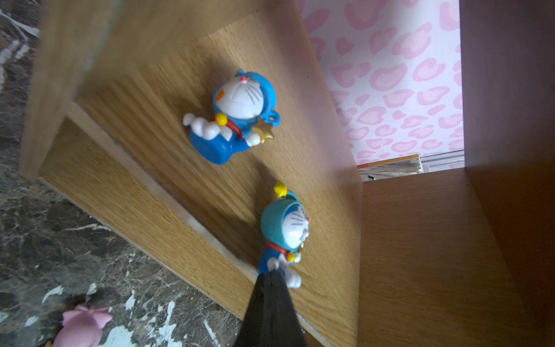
**Estimate depth: the spot at column 203, row 155. Tell me briefly.**
Roughly 0.092 m from the viewpoint.

**Give the depth of the spot at column 284, row 188 relative to the camera. Tell me briefly.**
0.112 m from the camera.

**How far would I have to move to get from the spot at column 47, row 223 to the spot at column 284, row 188 in a straight line? Tell me briefly.**
I get 0.205 m.

